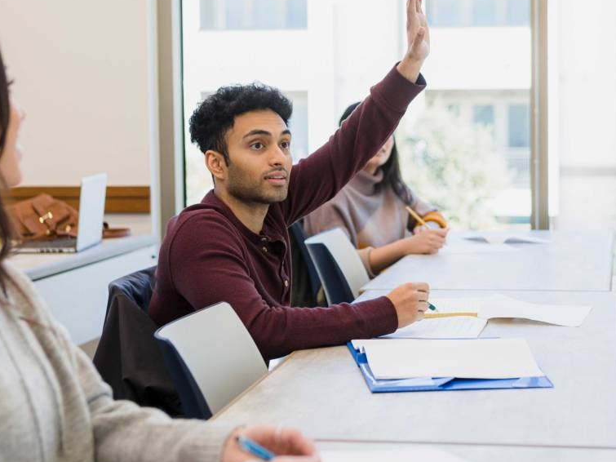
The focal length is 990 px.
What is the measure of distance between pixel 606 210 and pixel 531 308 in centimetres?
179

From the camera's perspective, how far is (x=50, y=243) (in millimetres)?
3690

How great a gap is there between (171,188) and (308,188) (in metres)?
1.81

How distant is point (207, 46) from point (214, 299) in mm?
2557

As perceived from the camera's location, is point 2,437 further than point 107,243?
No

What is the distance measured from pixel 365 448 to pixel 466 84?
2.97 meters

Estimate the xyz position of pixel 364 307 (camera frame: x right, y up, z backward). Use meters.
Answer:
(0.12, -0.16, -2.06)

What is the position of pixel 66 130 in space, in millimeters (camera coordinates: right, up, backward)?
(-1037, 434, -4366)

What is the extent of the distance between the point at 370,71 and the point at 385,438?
2.97 metres

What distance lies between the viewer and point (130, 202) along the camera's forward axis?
14.1 feet

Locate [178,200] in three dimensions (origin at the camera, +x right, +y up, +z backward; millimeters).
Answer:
(-570, 135, -4439)

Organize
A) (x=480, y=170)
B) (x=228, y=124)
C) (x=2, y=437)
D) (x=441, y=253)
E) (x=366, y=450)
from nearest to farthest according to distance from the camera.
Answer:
(x=2, y=437)
(x=366, y=450)
(x=228, y=124)
(x=441, y=253)
(x=480, y=170)

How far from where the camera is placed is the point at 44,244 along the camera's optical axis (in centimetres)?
366

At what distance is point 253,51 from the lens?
4.39 meters

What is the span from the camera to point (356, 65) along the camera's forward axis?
425 cm

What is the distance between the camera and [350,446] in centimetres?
140

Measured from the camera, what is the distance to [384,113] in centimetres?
264

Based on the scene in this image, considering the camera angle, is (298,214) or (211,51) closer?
(298,214)

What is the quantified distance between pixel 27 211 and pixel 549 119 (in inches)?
83.4

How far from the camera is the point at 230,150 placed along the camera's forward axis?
242cm

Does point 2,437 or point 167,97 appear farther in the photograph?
point 167,97

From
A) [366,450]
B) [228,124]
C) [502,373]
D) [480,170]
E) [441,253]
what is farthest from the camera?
[480,170]

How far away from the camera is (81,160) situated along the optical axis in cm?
436
